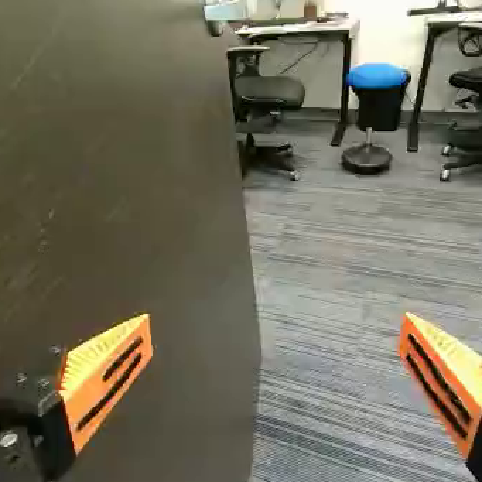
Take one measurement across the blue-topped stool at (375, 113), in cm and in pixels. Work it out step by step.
Actual size ≈ 61.3 cm
Endpoints: (371, 173), (379, 63)
Size in the image = √((379 - 371)² + (173 - 63)²) = 110 px
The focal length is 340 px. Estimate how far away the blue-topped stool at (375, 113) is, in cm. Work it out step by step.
Distance from the camera = focal length · actual size / size in the image = 340 · 61.3 / 110 = 189.5 cm
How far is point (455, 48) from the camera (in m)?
2.42
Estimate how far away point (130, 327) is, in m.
0.18
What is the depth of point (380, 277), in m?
1.43
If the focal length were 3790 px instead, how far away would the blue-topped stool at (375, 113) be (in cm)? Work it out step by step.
Distance from the camera = focal length · actual size / size in the image = 3790 · 61.3 / 110 = 2112.1 cm
